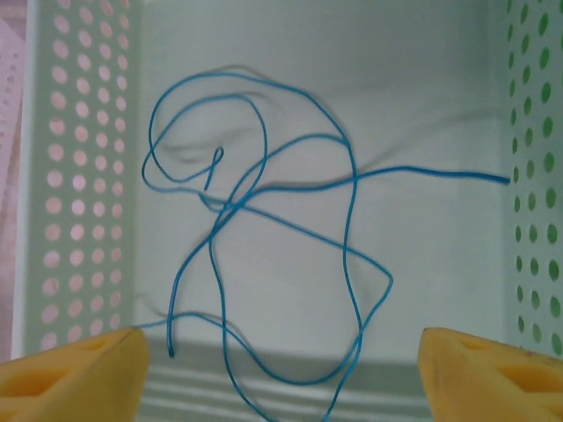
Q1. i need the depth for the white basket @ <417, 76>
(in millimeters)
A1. 203 millimeters

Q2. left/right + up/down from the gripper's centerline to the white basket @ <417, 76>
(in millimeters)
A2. right by 80 millimeters and up by 57 millimeters

